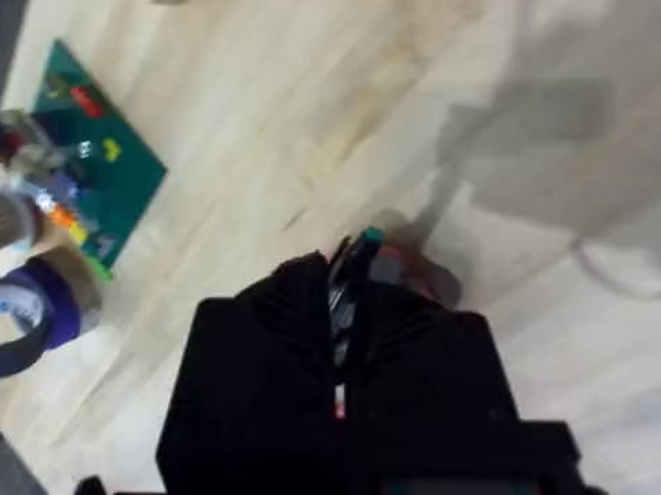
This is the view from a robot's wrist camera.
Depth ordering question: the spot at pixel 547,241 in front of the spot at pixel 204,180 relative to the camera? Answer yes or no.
Yes.
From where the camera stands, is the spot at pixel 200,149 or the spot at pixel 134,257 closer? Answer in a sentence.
The spot at pixel 200,149 is closer to the camera.
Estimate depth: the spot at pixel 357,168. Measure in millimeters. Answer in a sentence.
The depth is 341 millimeters.
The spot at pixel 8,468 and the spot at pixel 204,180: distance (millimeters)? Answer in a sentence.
My estimate is 3341 millimeters.
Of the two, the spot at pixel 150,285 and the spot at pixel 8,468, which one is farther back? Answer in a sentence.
The spot at pixel 8,468 is deeper.
